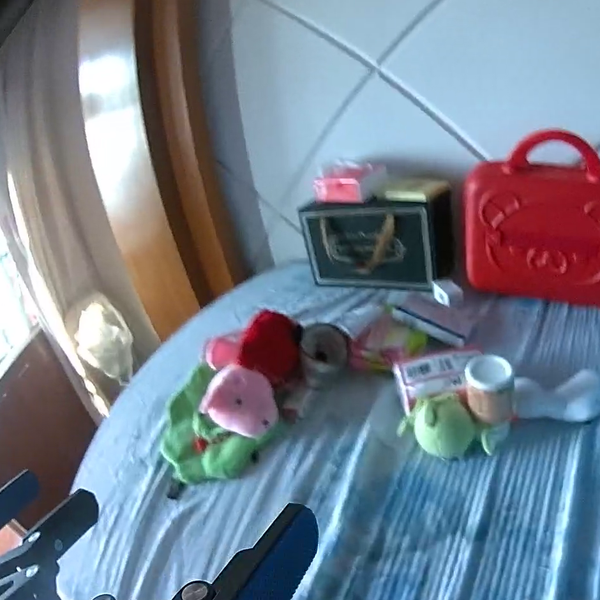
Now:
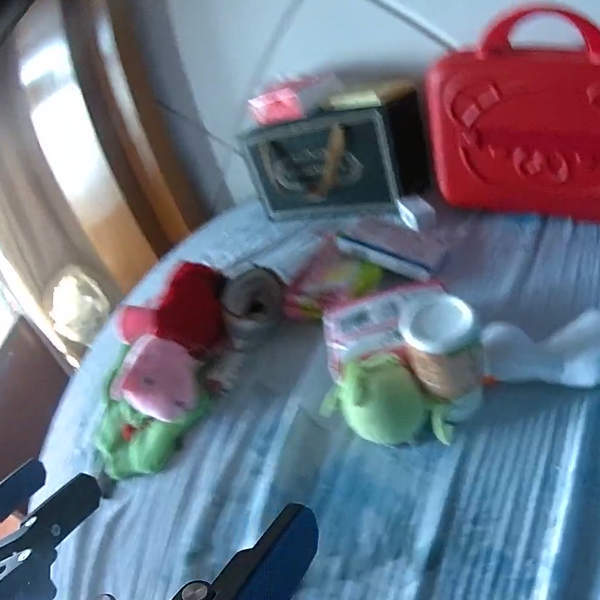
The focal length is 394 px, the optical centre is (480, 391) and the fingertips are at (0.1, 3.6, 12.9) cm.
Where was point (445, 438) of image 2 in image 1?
[489, 452]
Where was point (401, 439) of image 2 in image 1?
[454, 454]
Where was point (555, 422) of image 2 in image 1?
[560, 445]
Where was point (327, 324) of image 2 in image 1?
[397, 372]
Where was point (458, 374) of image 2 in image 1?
[500, 407]
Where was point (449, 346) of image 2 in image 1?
[499, 386]
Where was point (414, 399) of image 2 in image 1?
[468, 425]
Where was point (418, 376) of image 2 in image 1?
[471, 409]
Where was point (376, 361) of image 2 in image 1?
[440, 397]
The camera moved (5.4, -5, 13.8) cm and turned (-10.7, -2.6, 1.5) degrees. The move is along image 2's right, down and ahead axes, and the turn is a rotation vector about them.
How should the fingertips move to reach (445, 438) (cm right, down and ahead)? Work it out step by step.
Same point in image 1: (489, 452)
Lens distortion: small
Without the rotation = (489, 452) rotated by (10.7, 2.6, -1.5) degrees = (507, 377)
Disparity in x = 507 − 445 = 62 px
Pixels from centre = 507 − 480 = 27 px
Depth = (focal length × move right − pixels from centre × move ahead) ÷ disparity = (394 × 5.4 − 27 × 13.8) ÷ 62 = (2127.6 − 372.6) ÷ 62 = 1755 ÷ 62 = 28.3 cm
Right of the camera = (x − centre x) × depth ÷ focal length = (445 − 480) × 28.3 ÷ 394 = -2.5 cm
Down from the camera = (y − centre y) × depth ÷ focal length = (438 − 391) × 28.3 ÷ 394 = 3.4 cm
From the fingertips = (right, down, depth) − fingertips = (-2.5, 3.4, 28.3) − (0.1, 3.6, 12.9) = (-2.6, -0.2, 15.4) cm
Between the fingers? no
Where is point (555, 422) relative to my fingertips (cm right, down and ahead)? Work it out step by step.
Same point in image 1: (560, 445)
Lens distortion: small
Without the rotation = (560, 445) rotated by (10.7, 2.6, -1.5) degrees = (579, 369)
Disparity in y = 369 − 422 = -53 px
Pixels from centre = 369 − 391 = -22 px
Depth = (focal length × move down − pixels from centre × move ahead) ÷ disparity = (394 × (-5) − (-22) × 13.8) ÷ (-53) = (-1970 − (-303.6)) ÷ (-53) = -1666.4 ÷ (-53) = 31.4 cm
Right of the camera = (x − centre x) × depth ÷ focal length = (555 − 480) × 31.4 ÷ 394 = 6.0 cm
Down from the camera = (y − centre y) × depth ÷ focal length = (422 − 391) × 31.4 ÷ 394 = 2.5 cm
From the fingertips = (right, down, depth) − fingertips = (6.0, 2.5, 31.4) − (0.1, 3.6, 12.9) = (5.9, -1.1, 18.5) cm
Between the fingers? no
